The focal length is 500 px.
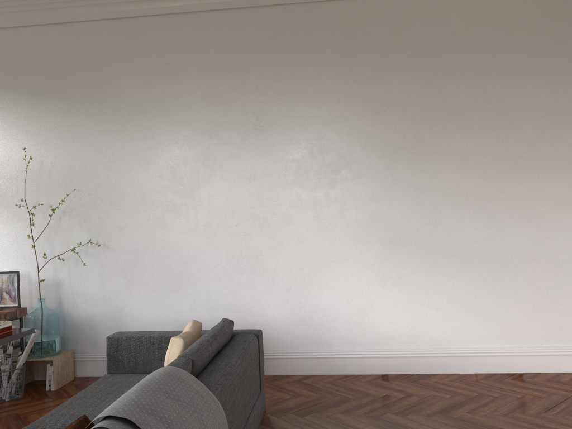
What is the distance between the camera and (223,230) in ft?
16.3

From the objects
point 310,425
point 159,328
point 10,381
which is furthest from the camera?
point 159,328

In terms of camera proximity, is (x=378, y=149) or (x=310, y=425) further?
(x=378, y=149)

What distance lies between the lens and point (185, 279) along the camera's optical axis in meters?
5.00

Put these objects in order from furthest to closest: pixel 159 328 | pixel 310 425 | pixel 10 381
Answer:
1. pixel 159 328
2. pixel 10 381
3. pixel 310 425

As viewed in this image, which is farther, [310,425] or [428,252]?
[428,252]

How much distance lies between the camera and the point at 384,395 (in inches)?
165

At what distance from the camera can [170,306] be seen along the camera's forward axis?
5.02 m

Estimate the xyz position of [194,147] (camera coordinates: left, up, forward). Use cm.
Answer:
(93, 78, 499)

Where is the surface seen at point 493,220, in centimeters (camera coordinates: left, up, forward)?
(-197, 4, 470)

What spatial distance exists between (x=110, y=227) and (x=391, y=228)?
2.84 m

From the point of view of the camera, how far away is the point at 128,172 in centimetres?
506

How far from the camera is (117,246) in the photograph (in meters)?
5.08

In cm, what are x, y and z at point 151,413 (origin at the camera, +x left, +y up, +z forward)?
(53, -74, 195)

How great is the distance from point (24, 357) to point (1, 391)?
372mm

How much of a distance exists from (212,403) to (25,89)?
4.30m

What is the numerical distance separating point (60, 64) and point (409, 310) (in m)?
4.33

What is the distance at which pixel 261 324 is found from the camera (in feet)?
16.2

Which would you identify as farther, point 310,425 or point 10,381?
point 10,381

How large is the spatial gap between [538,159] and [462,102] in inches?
34.9

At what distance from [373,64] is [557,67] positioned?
1696 millimetres

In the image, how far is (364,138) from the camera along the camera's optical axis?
190 inches

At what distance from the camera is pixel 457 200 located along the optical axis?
4.73 meters
